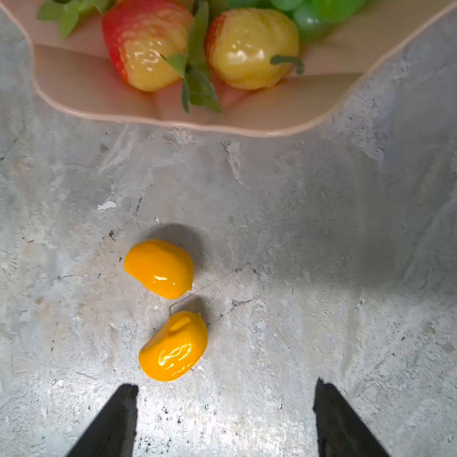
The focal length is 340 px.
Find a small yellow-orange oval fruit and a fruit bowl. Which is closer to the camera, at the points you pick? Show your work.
Small yellow-orange oval fruit: pixel (171, 352), depth ≈ 17.5 cm
Fruit bowl: pixel (78, 82), depth ≈ 15.0 cm
Comparison: 15.0 < 17.5
Closer: fruit bowl
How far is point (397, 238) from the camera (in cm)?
18.9
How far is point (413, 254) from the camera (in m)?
0.188
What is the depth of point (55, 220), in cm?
20.8
